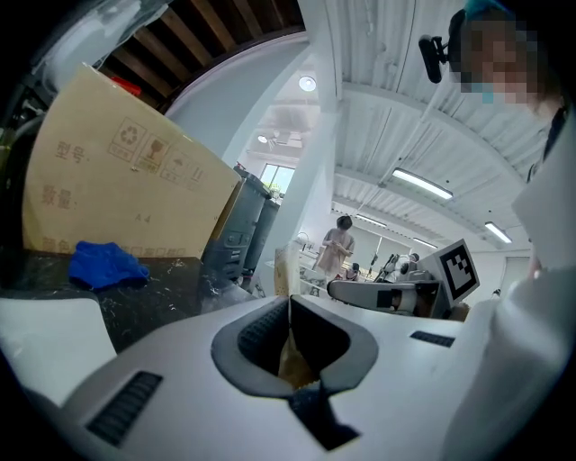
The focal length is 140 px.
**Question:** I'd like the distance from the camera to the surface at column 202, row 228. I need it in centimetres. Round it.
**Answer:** Close to 39 centimetres.

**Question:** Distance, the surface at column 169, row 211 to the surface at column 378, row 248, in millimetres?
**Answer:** Roughly 4877 millimetres in a straight line.

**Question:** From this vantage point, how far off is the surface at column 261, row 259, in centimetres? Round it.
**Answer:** It's roughly 133 centimetres from the lens.

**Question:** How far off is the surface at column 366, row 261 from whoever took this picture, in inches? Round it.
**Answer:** It's about 153 inches away.

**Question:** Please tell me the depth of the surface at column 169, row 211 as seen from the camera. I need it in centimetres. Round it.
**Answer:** 27 centimetres, roughly.

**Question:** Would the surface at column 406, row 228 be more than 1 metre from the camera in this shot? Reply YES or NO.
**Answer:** YES.

